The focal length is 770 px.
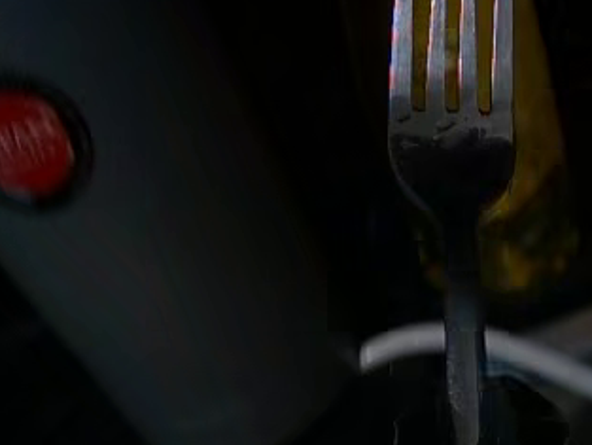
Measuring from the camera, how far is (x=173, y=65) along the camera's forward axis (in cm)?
26.8

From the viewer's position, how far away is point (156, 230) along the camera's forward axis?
27.0 centimetres

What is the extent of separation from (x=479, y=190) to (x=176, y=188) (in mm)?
170

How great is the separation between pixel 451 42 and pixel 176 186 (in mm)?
160

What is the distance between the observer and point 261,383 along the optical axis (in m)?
0.30

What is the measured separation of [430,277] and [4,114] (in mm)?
212

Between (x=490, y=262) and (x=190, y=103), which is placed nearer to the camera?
(x=190, y=103)

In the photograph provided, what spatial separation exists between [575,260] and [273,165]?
157 mm

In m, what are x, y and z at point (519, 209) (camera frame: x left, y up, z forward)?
(-0.105, 0.006, 0.355)

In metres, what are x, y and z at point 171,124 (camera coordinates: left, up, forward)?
(0.040, 0.032, 0.267)

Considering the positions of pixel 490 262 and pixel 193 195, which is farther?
pixel 490 262

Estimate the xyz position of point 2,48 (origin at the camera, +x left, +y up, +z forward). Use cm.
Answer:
(8.5, 5.0, 24.4)

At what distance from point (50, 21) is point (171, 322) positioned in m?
0.11

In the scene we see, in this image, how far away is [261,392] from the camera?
29.9 centimetres

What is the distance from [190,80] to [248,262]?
0.07m

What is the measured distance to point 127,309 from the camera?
28.0cm

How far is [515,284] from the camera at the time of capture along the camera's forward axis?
0.36 m

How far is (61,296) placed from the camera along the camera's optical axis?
0.924ft

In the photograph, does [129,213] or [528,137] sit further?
[528,137]

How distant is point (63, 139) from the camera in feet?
0.83

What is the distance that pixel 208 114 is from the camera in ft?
0.92
